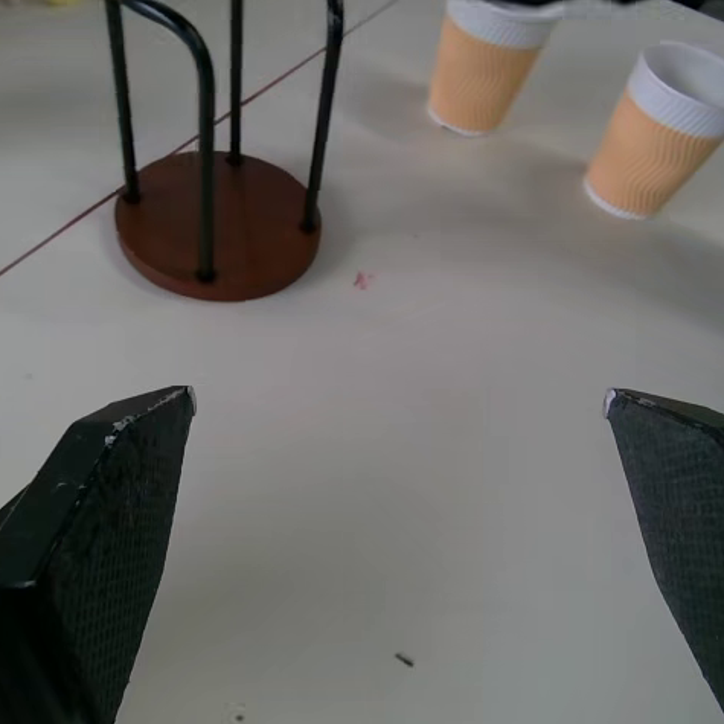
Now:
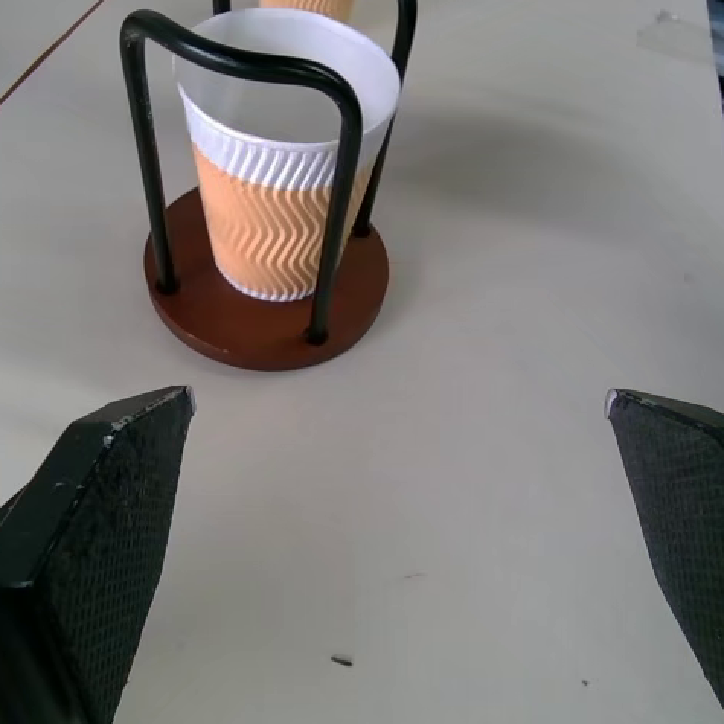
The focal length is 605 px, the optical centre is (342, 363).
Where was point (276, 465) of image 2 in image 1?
[375, 477]
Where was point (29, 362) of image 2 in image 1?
[187, 340]
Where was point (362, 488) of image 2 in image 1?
[447, 516]
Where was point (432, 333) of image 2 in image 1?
[534, 397]
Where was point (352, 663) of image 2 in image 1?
[413, 662]
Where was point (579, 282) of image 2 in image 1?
[681, 385]
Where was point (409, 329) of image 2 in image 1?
[514, 390]
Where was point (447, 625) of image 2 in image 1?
[503, 658]
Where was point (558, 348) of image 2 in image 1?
hidden
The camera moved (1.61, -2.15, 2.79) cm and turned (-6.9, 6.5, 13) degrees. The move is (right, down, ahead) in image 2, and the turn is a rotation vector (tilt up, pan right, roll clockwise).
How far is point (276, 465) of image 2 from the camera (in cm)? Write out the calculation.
Match in image 1: (375, 477)
Lens distortion: small
Without the rotation = (375, 477) rotated by (6.9, -6.5, -13) degrees = (323, 401)
Shift in y = 401 − 465 = -64 px
Pixels from centre = 401 − 363 = 38 px
Depth = (focal length × move down − pixels from centre × move ahead) ÷ shift = (605 × (-2.15) − 38 × 2.79) ÷ (-64) = (-1300.75 − 106.02) ÷ (-64) = -1406.77 ÷ (-64) = 22.0 cm
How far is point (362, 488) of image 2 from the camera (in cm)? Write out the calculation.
Match in image 1: (447, 516)
Lens distortion: small
Without the rotation = (447, 516) rotated by (6.9, -6.5, -13) degrees = (399, 420)
Shift in y = 420 − 488 = -68 px
Pixels from centre = 420 − 363 = 57 px
Depth = (focal length × move down − pixels from centre × move ahead) ÷ shift = (605 × (-2.15) − 57 × 2.79) ÷ (-68) = (-1300.75 − 159.03) ÷ (-68) = -1459.78 ÷ (-68) = 21.5 cm
